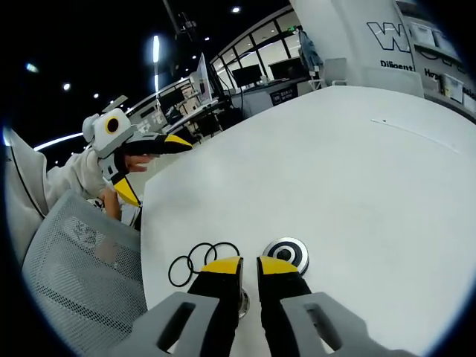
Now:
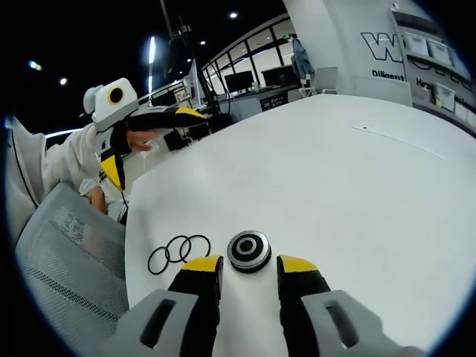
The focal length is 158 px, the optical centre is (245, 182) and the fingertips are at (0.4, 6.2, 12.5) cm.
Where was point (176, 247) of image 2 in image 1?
[200, 256]
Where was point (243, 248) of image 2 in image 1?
[281, 257]
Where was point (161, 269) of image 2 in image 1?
[185, 281]
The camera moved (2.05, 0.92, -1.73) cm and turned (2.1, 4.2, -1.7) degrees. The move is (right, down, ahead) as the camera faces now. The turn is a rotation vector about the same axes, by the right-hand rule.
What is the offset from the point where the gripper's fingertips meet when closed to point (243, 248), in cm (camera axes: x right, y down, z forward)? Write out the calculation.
Same point in image 1: (281, 257)
Lens distortion: too large to triangulate
Depth by eye: about 13.8 cm
Right of the camera: about -0.2 cm
Down from the camera: about 6.1 cm
From the fingertips = (right, down, depth) - fingertips = (-0.2, 6.1, 13.8) - (0.4, 6.2, 12.5) = (-0.6, -0.1, 1.3) cm
Would the fingertips close on that exact spot? maybe
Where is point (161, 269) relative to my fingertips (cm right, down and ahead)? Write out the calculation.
Same point in image 1: (185, 281)
Lens distortion: noticeable, but triangulation still works here
With the camera's turn undone = (185, 281) rotated by (-2.1, -4.2, 1.7) degrees = (166, 291)
Disparity in y = 291 - 269 = 22 px
Pixels from centre = 291 - 182 = 109 px
Depth = (focal length * move down - pixels from centre * move ahead) / disparity = (158 * 0.92 - 109 * (-1.73)) / 22 = (145.36 - (-188.57)) / 22 = 333.93 / 22 = 15.2 cm
Right of the camera: about -10.2 cm
Down from the camera: about 10.7 cm
From the fingertips = (right, down, depth) - fingertips = (-10.2, 10.7, 15.2) - (0.4, 6.2, 12.5) = (-10.6, 4.5, 2.7) cm
Would the fingertips close on that exact spot? no
